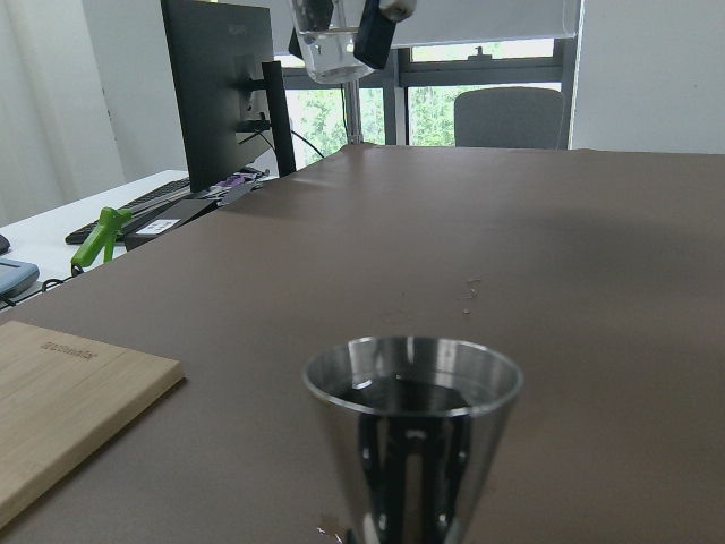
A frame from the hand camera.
Of pixel (23, 440) and pixel (214, 62), the one with the larger depth is pixel (214, 62).
Pixel (245, 117) appears at a camera distance of 112.2 centimeters.
Measured in 3D, the distance from pixel (245, 117) to pixel (374, 439) is 110.3 centimeters.
Looking through the camera, pixel (374, 439) is about 11.5 centimeters away.
Along the camera's viewing axis, pixel (381, 342) is 15.3 centimeters out.
Relative to the camera, pixel (610, 379) sits at a depth of 44.1 centimeters.
Going straight from pixel (610, 379) to pixel (381, 342) covers 35.8 centimeters.
Looking through the camera, pixel (696, 382) is about 43.1 centimeters away.
